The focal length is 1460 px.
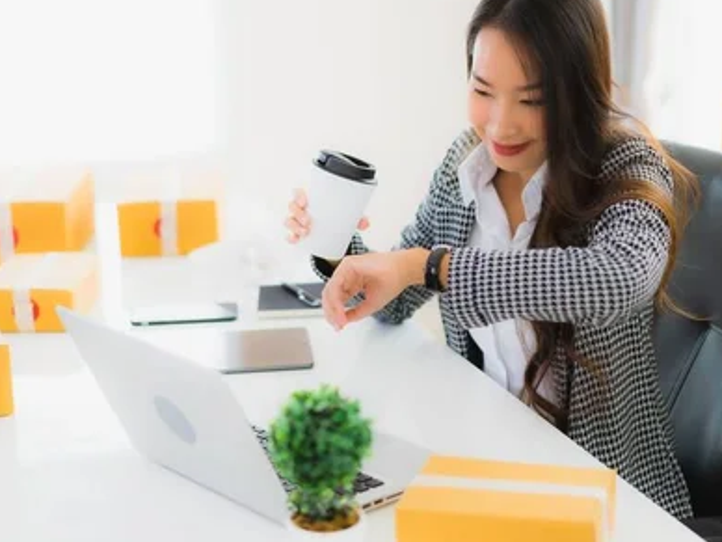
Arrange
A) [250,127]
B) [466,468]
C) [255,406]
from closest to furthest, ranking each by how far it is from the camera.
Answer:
[466,468] < [255,406] < [250,127]

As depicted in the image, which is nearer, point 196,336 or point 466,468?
point 466,468

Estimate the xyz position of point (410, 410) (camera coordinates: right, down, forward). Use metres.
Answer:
(0.06, 0.16, 1.68)

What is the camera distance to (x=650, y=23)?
2.98m

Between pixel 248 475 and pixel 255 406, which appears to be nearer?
pixel 248 475

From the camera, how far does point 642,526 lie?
4.35 feet

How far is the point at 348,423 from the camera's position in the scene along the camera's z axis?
120 cm

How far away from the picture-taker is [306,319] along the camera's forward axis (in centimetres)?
207

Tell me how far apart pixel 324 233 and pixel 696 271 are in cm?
46

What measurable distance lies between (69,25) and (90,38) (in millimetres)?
51

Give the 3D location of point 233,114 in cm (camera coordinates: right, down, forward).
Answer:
(-28, -35, 326)

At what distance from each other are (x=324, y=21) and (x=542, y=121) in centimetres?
158

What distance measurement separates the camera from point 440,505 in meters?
1.25

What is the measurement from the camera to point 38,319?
206cm

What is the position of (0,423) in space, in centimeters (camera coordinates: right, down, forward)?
(-42, 18, 171)

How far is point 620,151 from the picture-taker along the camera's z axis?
5.67 ft

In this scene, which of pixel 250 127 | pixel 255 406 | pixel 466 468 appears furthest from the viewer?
pixel 250 127

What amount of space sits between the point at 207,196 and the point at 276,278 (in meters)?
0.26

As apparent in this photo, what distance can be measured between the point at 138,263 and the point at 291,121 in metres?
0.95

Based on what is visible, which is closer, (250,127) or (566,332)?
(566,332)

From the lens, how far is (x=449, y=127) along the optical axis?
3.36m

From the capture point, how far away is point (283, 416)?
1204 millimetres

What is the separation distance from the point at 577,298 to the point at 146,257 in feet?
3.46
